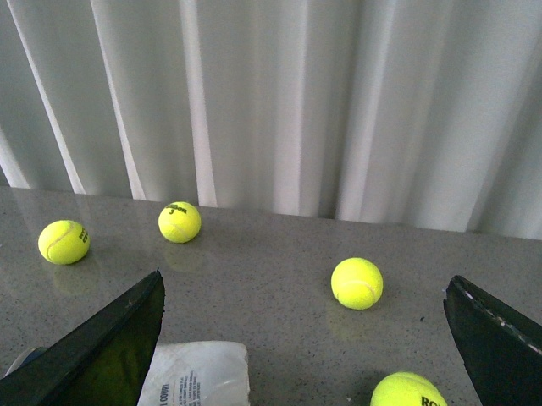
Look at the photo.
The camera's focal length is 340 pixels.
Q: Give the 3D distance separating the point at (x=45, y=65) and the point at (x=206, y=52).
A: about 282 millimetres
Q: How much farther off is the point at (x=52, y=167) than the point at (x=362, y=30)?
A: about 203 millimetres
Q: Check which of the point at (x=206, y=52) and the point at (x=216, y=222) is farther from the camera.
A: the point at (x=216, y=222)
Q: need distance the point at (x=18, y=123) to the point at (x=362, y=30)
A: about 660 millimetres
